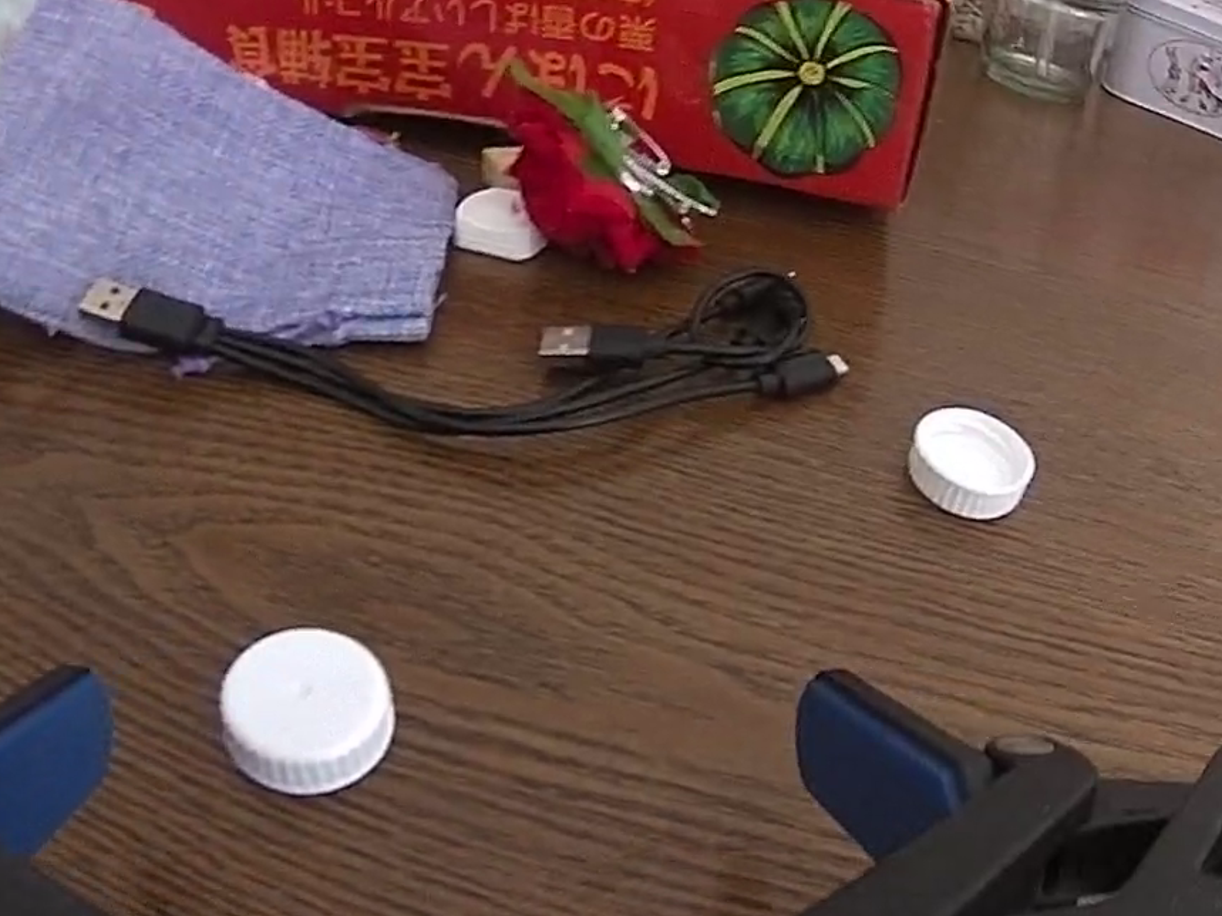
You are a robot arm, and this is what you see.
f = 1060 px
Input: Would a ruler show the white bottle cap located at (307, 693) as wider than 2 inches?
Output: no
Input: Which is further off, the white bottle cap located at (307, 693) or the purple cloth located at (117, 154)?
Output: the purple cloth
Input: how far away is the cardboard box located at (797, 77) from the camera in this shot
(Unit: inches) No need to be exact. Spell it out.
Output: twelve inches
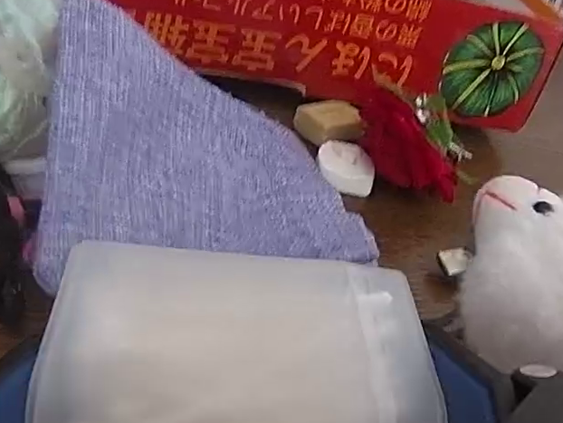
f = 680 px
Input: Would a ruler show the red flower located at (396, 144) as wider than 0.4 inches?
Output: yes
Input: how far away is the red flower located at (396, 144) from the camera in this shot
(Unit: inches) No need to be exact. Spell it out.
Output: eleven inches
